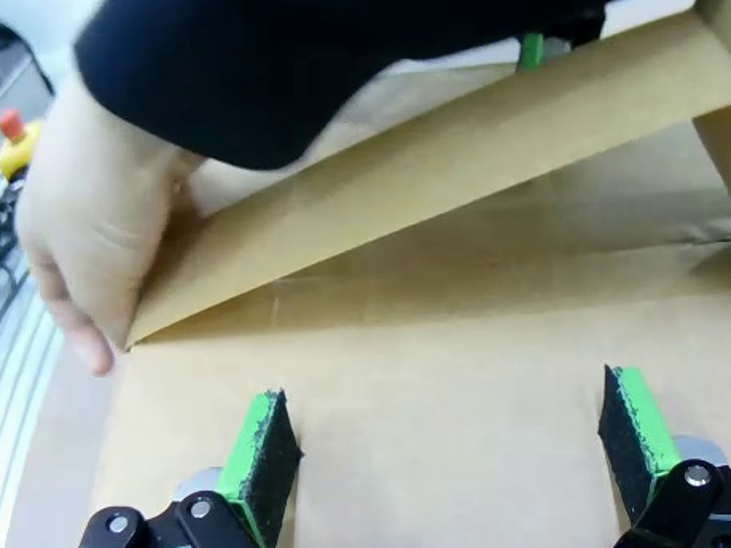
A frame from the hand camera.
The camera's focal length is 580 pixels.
Operator: Can you see whether the spot at pixel x=105, y=387 or the spot at pixel x=54, y=43 is farther from the camera? Return JSON.
Robot: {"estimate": "spot at pixel x=54, y=43"}
Operator: Has the spot at pixel x=32, y=301 got more than 100 centimeters of space between it and the camera? Return JSON.
Robot: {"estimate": false}
Operator: Looking at this photo, what's the depth of the spot at pixel x=96, y=383 in centimeters? Roughly is fine. Return JSON.
Robot: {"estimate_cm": 32}
Operator: Need depth of the spot at pixel x=64, y=481 from the camera. Use centimeters. Roughly is fine. Return JSON.
Robot: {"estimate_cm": 29}
Operator: What's the depth to the spot at pixel x=72, y=515 in centimeters? Roughly is fine. Return JSON.
Robot: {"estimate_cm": 27}
